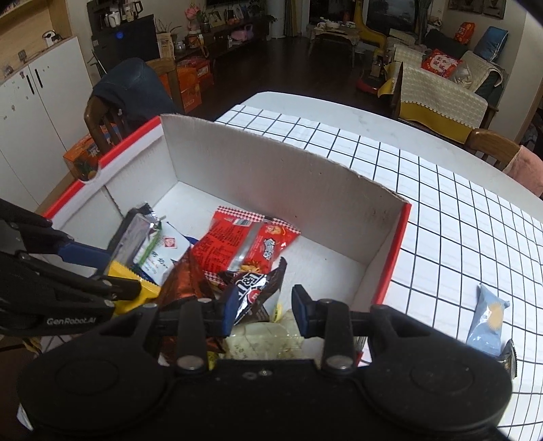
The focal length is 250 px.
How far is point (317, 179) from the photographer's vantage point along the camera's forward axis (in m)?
0.214

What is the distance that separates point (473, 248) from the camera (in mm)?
270

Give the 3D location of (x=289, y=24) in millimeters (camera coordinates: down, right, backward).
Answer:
(-3574, 397, -3264)

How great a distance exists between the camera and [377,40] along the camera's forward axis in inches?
116.60

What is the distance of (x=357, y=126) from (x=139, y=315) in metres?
0.469

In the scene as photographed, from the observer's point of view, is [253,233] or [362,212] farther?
[253,233]

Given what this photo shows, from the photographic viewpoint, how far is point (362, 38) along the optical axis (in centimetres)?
308.1

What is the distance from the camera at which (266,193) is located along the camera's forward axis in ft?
0.866

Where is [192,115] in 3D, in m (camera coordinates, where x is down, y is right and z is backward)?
(-0.919, -0.577, -1.785)

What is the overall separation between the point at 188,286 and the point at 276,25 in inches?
183.04

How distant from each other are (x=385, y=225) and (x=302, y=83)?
7.891 ft

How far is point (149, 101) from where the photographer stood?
650 millimetres

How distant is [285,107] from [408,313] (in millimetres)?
422

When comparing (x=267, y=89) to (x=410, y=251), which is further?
(x=267, y=89)

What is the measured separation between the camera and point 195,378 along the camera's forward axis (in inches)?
2.00

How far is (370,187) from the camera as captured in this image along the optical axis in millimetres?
186

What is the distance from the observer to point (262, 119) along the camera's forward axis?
433mm

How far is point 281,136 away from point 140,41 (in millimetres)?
1958

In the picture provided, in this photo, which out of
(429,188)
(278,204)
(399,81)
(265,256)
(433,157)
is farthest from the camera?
(399,81)

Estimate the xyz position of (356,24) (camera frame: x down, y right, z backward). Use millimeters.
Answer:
(-3415, 1483, -2908)

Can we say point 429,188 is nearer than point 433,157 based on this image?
Yes

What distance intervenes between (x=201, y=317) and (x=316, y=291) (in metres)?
0.182

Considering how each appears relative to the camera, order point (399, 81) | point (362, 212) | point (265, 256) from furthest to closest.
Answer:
point (399, 81) > point (265, 256) > point (362, 212)
